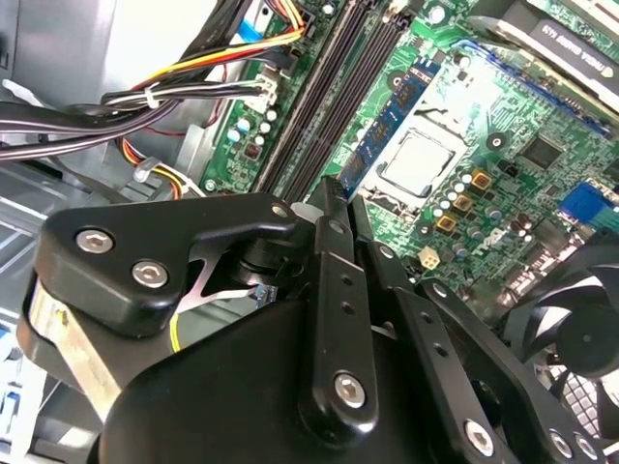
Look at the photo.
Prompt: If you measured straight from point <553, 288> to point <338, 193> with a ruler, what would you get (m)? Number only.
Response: 0.163

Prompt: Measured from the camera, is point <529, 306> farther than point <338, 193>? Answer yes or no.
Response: Yes.

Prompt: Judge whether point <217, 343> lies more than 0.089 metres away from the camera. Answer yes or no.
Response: No.

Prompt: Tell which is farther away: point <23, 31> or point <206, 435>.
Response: point <23, 31>

